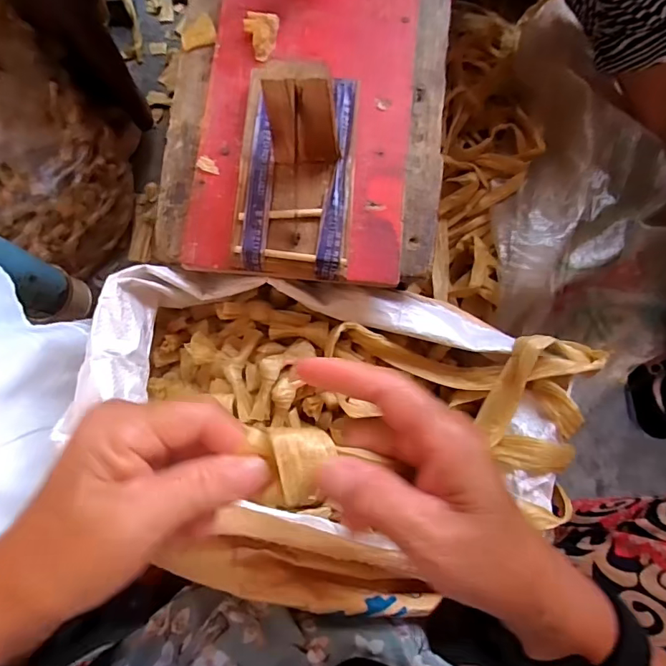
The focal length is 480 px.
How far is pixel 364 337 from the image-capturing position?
39.6 cm

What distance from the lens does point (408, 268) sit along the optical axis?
1.249 ft

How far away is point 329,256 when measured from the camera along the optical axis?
345 millimetres

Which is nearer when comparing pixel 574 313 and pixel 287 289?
pixel 287 289

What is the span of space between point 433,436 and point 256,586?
17.0 cm

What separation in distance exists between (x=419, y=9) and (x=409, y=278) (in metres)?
0.24

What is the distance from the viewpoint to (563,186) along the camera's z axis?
672 mm

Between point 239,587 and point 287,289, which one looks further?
point 287,289

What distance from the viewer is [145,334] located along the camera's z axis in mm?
365

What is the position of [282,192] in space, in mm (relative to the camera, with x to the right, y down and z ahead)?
(-38, -105, 356)

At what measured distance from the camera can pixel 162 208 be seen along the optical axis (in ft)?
1.27

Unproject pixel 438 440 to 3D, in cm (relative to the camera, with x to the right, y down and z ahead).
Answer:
(4.5, 4.6, 20.2)

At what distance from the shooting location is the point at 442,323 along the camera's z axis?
0.40 meters

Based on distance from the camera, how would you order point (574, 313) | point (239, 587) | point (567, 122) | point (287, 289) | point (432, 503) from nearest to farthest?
point (432, 503), point (239, 587), point (287, 289), point (567, 122), point (574, 313)

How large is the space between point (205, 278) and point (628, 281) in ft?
1.98

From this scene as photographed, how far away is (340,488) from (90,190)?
685 mm

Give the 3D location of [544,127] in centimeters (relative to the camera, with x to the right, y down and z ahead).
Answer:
(30.5, -29.6, 68.7)

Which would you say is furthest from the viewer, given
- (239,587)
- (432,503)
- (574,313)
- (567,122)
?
(574,313)

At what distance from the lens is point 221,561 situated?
0.926 feet

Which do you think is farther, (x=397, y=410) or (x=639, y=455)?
(x=639, y=455)

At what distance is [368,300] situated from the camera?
0.40m

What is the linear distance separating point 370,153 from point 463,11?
57.3 centimetres

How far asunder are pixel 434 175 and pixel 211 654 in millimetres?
383
